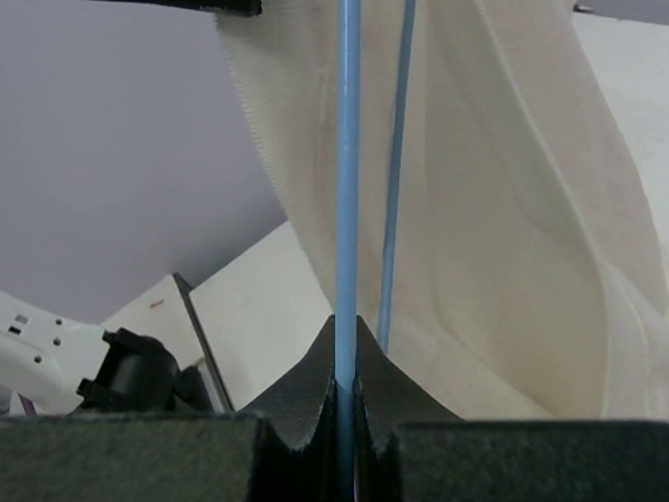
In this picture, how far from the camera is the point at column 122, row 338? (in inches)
~17.1 inches
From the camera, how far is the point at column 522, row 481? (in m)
~0.031 metres
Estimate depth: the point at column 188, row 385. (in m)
~0.576 metres
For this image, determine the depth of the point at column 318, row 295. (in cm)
~60.1 centimetres
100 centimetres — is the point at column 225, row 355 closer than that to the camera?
yes
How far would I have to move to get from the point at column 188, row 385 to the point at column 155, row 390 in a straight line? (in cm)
~14.7 centimetres
